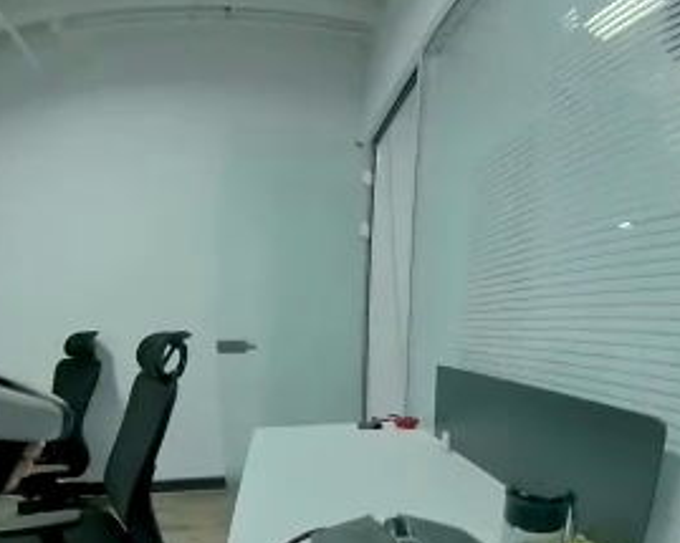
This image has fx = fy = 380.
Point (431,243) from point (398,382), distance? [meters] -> 0.75 m.
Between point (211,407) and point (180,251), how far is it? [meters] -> 1.02 m.
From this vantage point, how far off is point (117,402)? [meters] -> 2.36 m.
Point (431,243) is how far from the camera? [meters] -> 1.46 m.
